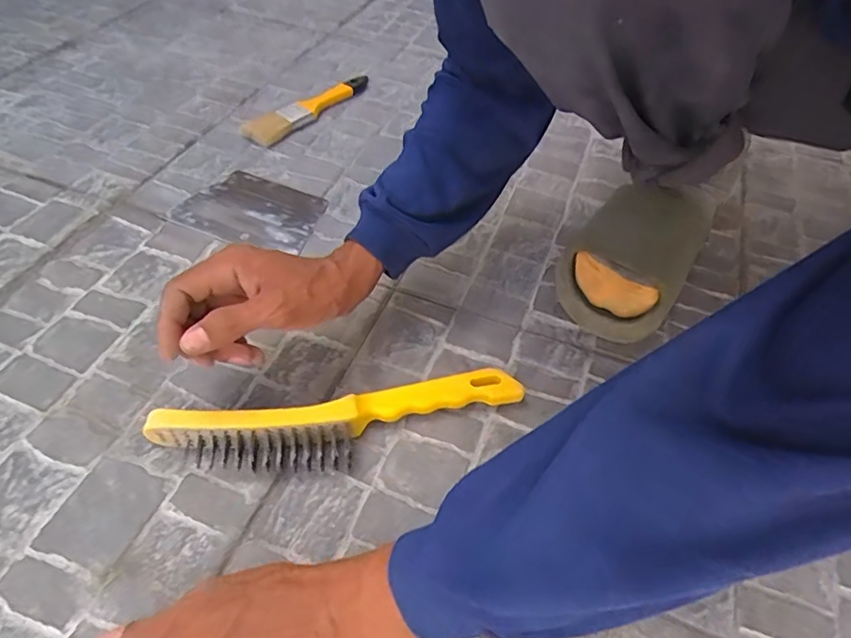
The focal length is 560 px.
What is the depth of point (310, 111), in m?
0.681
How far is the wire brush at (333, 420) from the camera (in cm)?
39.5
